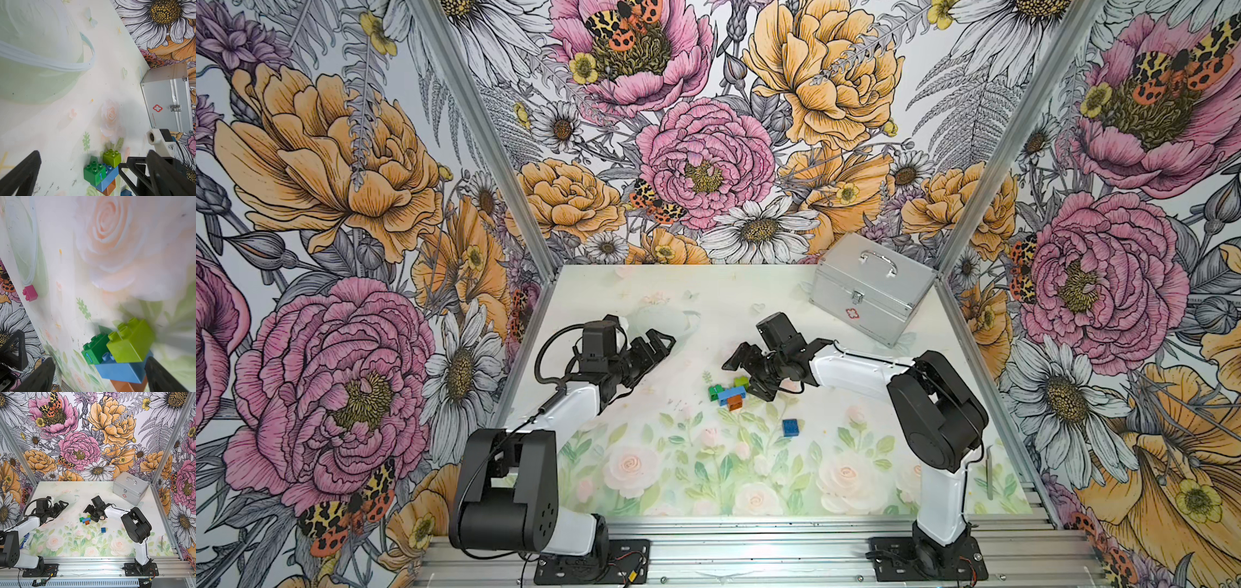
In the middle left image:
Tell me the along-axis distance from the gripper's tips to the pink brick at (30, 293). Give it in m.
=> Approx. 0.212 meters.
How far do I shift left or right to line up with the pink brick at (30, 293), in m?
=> 0.193 meters to the left.
